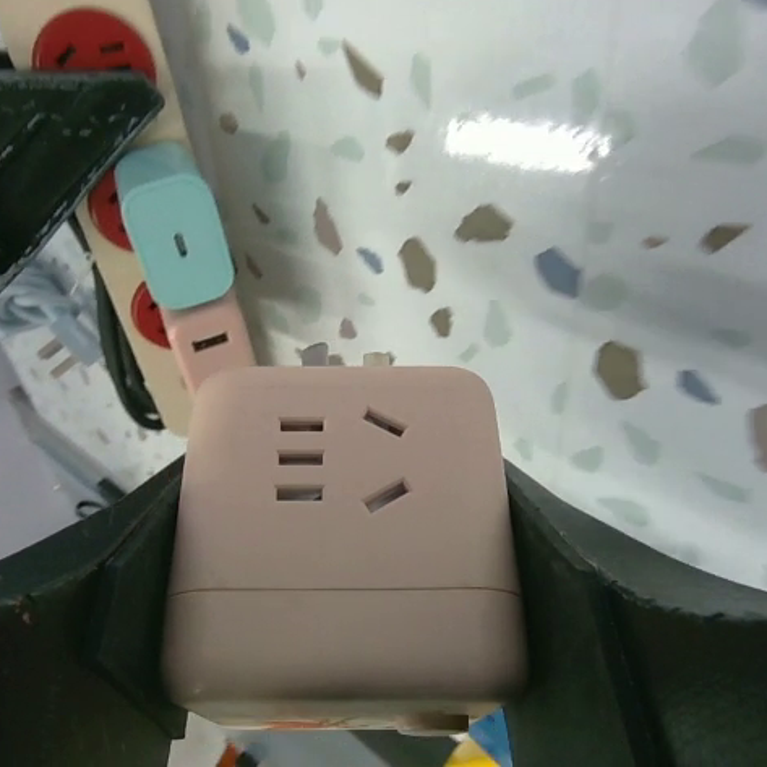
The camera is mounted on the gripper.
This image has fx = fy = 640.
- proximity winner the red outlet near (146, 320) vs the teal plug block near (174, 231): The teal plug block
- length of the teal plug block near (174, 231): 55 mm
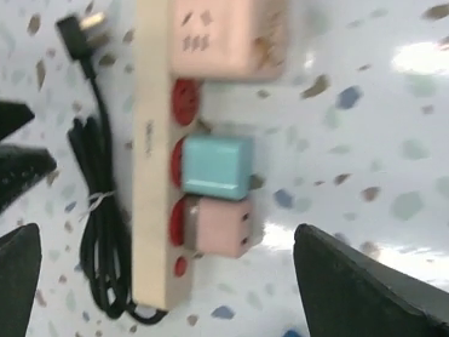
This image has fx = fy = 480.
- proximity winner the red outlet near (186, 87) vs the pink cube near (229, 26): The pink cube
